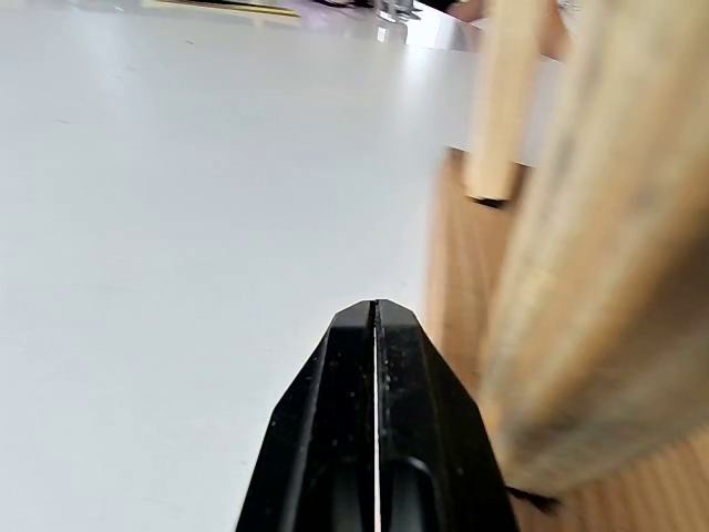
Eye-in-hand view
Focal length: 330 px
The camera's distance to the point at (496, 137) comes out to 20.0 cm.
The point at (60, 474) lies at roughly 8.5 cm from the camera.
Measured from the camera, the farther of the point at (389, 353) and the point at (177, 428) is the point at (177, 428).
